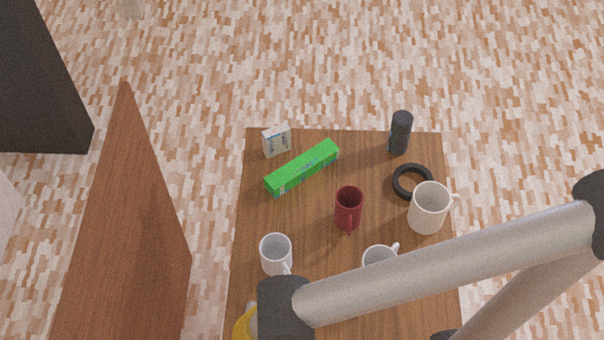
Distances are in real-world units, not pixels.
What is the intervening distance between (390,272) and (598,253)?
0.770 ft

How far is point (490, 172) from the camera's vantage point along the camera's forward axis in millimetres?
2592

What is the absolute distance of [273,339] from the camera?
775 millimetres

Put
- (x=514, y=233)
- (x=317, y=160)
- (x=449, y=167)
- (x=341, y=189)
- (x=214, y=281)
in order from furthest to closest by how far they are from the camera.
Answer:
1. (x=449, y=167)
2. (x=214, y=281)
3. (x=317, y=160)
4. (x=341, y=189)
5. (x=514, y=233)

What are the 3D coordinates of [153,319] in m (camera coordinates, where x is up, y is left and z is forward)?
(-0.453, 0.451, 1.827)

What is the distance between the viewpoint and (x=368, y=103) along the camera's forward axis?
2.813 m

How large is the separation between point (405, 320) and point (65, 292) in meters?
0.722

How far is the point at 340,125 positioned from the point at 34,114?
129.6cm

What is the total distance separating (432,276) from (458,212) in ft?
5.995

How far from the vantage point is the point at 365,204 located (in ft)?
4.933

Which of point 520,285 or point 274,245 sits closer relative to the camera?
point 520,285

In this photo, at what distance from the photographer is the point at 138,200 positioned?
1641mm

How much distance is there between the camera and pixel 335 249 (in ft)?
4.706

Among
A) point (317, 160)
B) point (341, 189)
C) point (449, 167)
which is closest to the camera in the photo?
point (341, 189)

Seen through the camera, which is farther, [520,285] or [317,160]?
[317,160]

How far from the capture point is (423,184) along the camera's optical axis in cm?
142.0

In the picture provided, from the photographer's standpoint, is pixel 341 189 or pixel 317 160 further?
pixel 317 160

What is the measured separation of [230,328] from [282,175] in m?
0.396

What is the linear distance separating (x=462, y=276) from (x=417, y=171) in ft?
2.779

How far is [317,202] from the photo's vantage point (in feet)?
4.947

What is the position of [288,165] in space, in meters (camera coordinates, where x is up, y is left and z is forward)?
(0.011, 0.035, 1.522)

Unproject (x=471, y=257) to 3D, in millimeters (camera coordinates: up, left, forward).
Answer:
(-103, -200, 709)

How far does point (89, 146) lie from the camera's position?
2.686 metres
